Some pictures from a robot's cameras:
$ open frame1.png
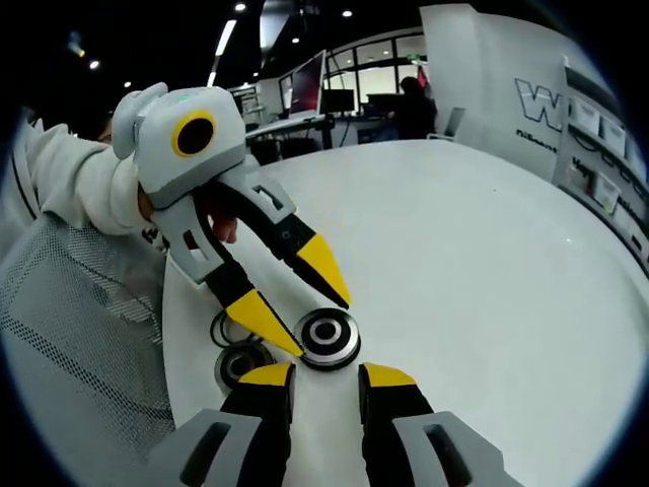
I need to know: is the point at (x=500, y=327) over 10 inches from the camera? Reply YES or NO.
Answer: NO.
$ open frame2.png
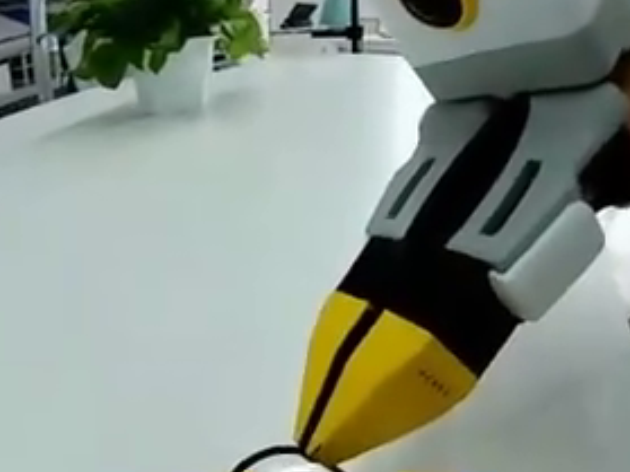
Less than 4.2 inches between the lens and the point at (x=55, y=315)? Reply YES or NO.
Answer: NO.
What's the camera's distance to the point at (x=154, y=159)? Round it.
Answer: Approximately 21 inches.
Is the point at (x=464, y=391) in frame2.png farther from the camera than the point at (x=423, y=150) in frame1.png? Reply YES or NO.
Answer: NO.
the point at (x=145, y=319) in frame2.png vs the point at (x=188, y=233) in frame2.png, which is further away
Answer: The point at (x=188, y=233) in frame2.png.
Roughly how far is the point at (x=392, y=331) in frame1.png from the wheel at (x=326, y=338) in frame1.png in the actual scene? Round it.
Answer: Approximately 2 inches.
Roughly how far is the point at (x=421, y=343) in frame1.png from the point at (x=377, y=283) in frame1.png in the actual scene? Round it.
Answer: Approximately 3 inches.
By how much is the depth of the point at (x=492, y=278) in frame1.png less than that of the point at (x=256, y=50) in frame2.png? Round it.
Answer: 23 inches.
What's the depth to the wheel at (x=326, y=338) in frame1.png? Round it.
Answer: Approximately 5 inches.
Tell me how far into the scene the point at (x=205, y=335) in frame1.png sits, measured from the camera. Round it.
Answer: Approximately 6 inches.
